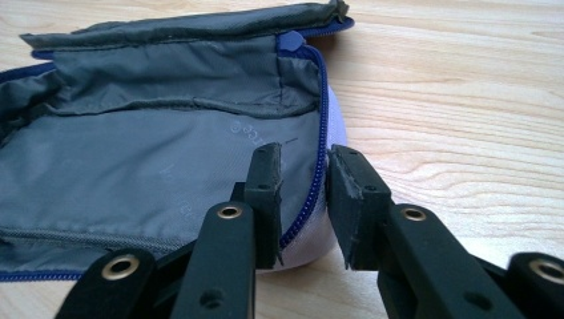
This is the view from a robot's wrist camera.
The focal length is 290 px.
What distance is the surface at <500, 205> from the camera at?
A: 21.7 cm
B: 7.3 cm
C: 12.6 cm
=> C: 12.6 cm
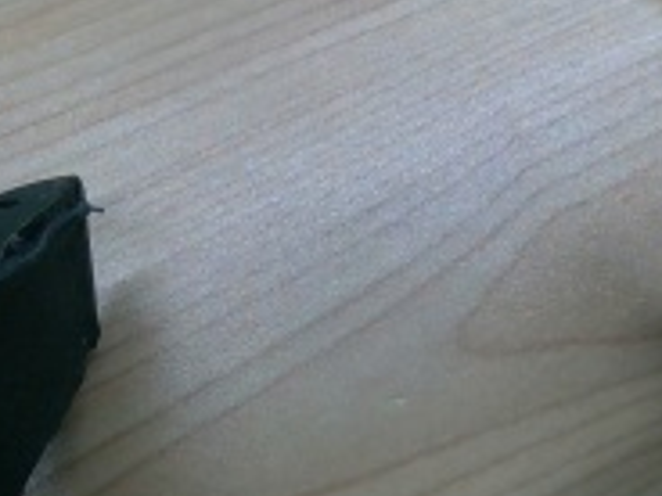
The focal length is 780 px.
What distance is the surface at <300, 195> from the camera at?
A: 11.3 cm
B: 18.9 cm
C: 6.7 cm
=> A: 11.3 cm
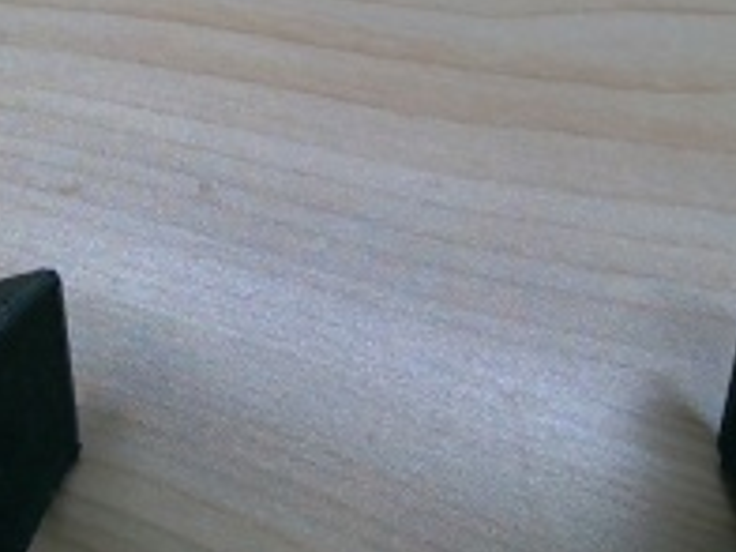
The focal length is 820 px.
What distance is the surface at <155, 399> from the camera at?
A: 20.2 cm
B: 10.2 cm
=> B: 10.2 cm
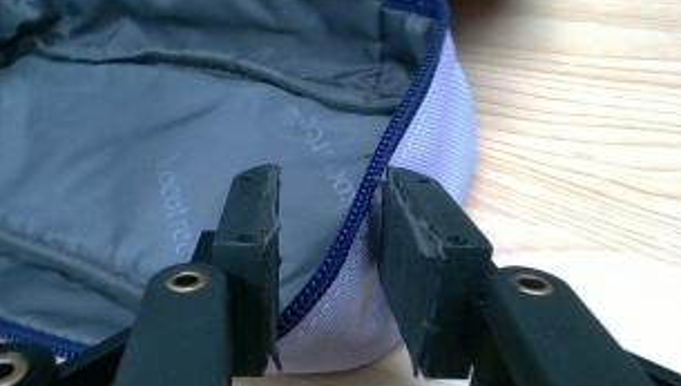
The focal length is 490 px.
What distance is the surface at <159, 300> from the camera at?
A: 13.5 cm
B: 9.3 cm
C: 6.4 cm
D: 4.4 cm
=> C: 6.4 cm
